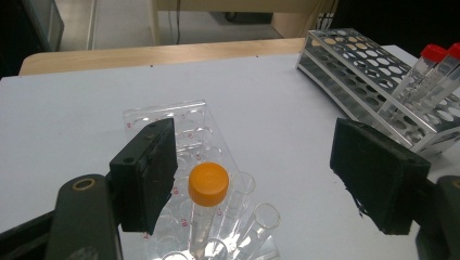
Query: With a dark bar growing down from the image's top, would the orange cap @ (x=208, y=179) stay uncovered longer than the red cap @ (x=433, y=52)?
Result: yes
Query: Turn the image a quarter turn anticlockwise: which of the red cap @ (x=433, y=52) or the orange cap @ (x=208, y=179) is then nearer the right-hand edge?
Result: the orange cap
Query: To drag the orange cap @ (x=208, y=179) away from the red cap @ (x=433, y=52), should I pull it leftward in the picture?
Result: yes
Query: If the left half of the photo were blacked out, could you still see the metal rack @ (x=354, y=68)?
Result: yes
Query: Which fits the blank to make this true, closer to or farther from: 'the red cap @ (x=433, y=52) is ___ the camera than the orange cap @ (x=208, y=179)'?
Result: farther from
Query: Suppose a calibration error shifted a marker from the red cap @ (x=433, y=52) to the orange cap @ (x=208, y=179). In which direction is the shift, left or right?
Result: left
